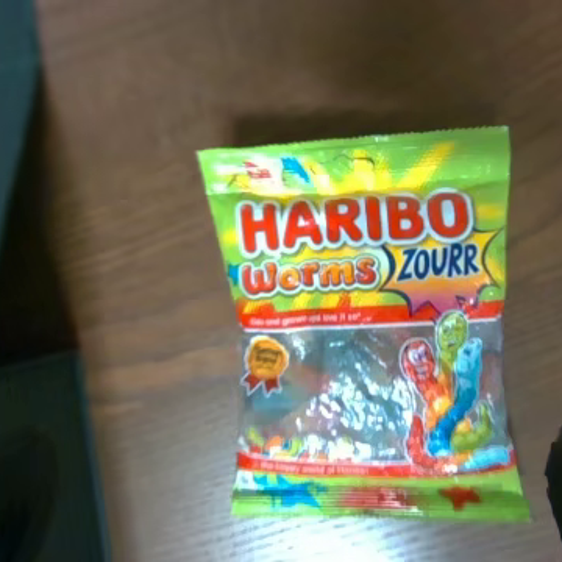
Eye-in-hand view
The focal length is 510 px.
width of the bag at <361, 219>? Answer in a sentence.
A grasp on the bag at <361, 219> requires a jaw opening of about 4.7 in.
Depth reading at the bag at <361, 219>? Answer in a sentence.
The bag at <361, 219> has a depth from the camera of 9.1 in.
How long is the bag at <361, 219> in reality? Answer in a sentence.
The actual length of the bag at <361, 219> is close to 6.9 in.
